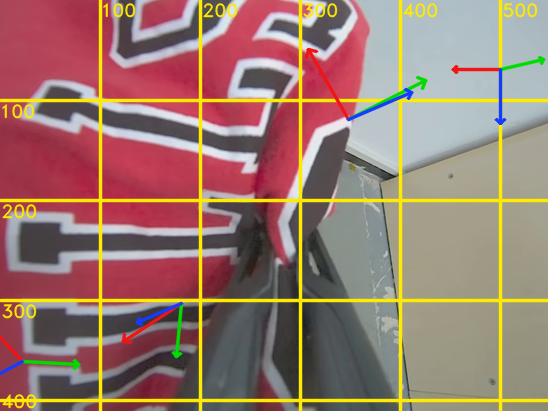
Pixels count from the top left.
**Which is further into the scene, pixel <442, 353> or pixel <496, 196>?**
The farther one is pixel <496, 196>.

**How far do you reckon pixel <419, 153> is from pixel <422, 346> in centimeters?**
Just about 48.9 centimeters.

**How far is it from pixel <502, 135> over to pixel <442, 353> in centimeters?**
52.6 centimeters or so.

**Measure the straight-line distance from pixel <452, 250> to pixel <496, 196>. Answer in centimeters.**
My estimate is 18.0 centimeters.

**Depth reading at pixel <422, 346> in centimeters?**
That's 56.1 centimeters.

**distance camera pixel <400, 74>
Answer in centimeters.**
Looks like 61.1 centimeters.

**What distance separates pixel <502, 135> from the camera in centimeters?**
76.0 centimeters from the camera.

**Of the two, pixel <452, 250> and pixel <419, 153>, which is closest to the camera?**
Pixel <452, 250> is nearer.

